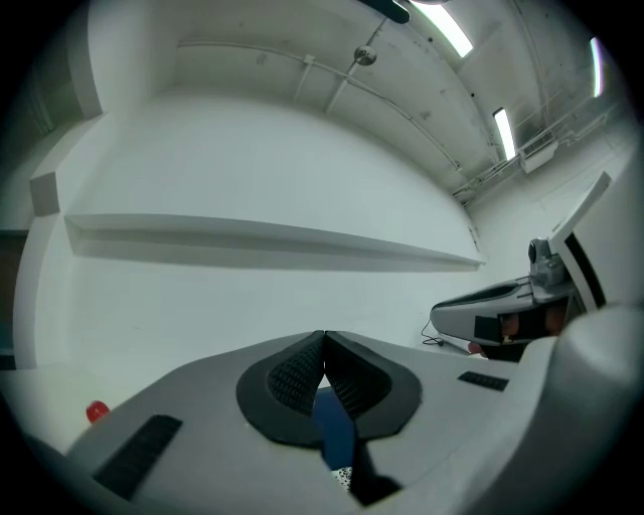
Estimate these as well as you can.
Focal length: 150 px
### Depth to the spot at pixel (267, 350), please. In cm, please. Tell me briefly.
Maybe 7.4 centimetres.

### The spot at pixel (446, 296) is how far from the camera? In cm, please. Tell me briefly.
Roughly 135.0 centimetres.

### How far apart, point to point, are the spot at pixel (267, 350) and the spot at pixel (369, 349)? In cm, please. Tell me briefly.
Roughly 5.8 centimetres.

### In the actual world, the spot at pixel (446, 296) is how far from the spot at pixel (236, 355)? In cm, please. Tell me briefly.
Around 191.7 centimetres.

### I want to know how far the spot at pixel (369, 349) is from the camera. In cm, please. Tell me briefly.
Its depth is about 7.7 centimetres.

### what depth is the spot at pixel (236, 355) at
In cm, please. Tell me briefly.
Its depth is about 6.5 centimetres.

